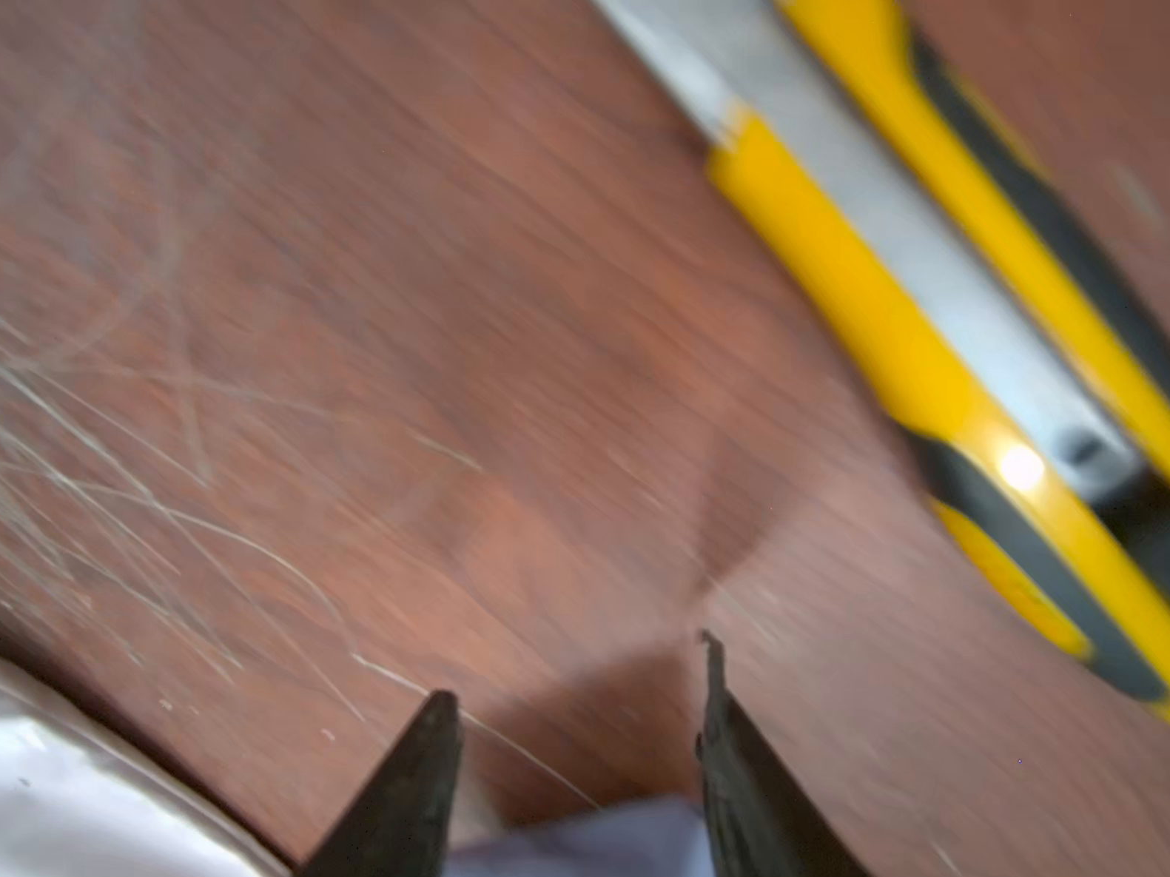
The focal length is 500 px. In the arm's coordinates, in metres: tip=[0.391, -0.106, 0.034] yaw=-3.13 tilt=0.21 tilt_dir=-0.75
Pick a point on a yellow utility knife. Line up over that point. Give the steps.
Yellow utility knife: at (975, 345)
Spot straight below the gripper: (609, 622)
Gap right in the picture ≈ 0.055 m
Gap up in the picture ≈ 0.067 m
Picture right, in the arm's axes = (cos(yaw), sin(yaw)) = (cos(-3.13), sin(-3.13)) = (-1.000, -0.012)
Picture up, in the arm's axes = (-sin(yaw), cos(yaw)) = (0.012, -1.000)
Move = gap right · picture right + gap up · picture up = 0.055 · (-1.000, -0.012) + 0.067 · (0.012, -1.000) = (-0.054, -0.068) m
New position = tip + move = (0.391, -0.106) + (-0.054, -0.068) = (0.337, -0.174) m
Length of the move = √((-0.054)² + (-0.068)²) = 0.087 m
Lined up before the move (within 0.02 m)? 0.087 ≥ 0.02, so no
